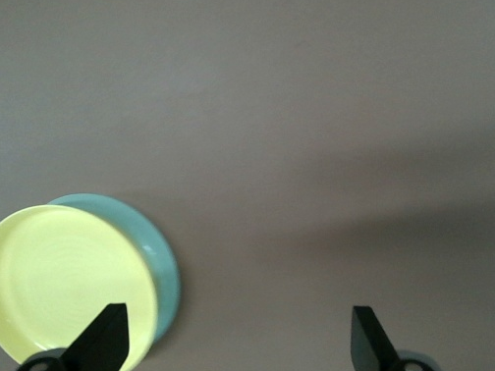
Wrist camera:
> Forward gap along the tool axis between gripper tips and the yellow plate at (57,285)?
A) 413mm
B) 194mm
C) 91mm
B) 194mm
> Forward gap along the tool axis between gripper tips and the green plate at (162,260)?
A) 625mm
B) 1105mm
C) 353mm
D) 200mm
D) 200mm
> From the wrist camera view, is the green plate at (162,260) on the gripper's left side?
A) No
B) Yes
B) Yes
> so is the yellow plate at (57,285) left of the tool tip or what
A) No
B) Yes
B) Yes
